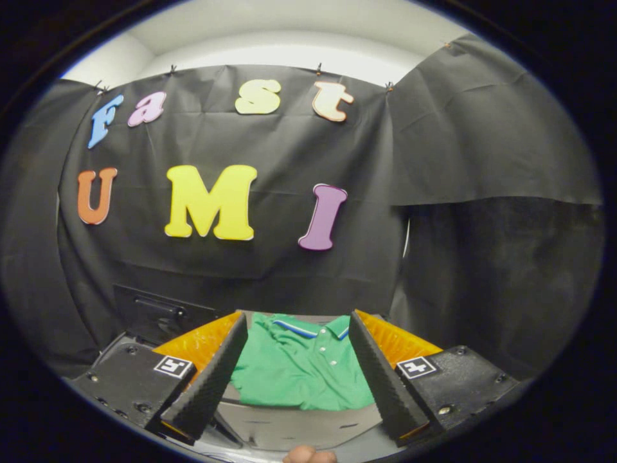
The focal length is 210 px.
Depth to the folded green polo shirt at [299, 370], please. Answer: 24.4 cm.
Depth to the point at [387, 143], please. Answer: 81.5 cm.
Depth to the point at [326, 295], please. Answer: 79.7 cm.
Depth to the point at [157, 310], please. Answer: 39.4 cm.
